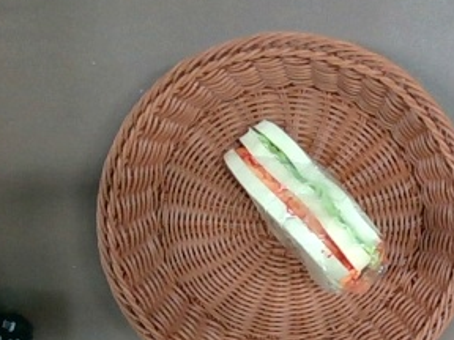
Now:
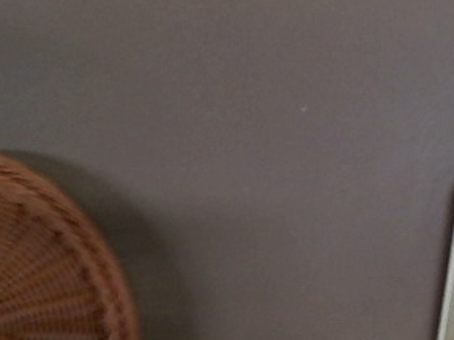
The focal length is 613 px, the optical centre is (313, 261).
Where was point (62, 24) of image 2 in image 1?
out of view
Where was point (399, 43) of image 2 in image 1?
out of view
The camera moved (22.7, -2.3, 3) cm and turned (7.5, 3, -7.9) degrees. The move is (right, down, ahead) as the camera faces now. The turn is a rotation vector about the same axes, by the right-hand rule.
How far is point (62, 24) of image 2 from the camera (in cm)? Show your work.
Same point in image 1: out of view, so can't triangulate
Depth ≈ 45.5 cm
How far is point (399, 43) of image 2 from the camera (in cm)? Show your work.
Same point in image 1: out of view, so can't triangulate
Depth ≈ 46.4 cm
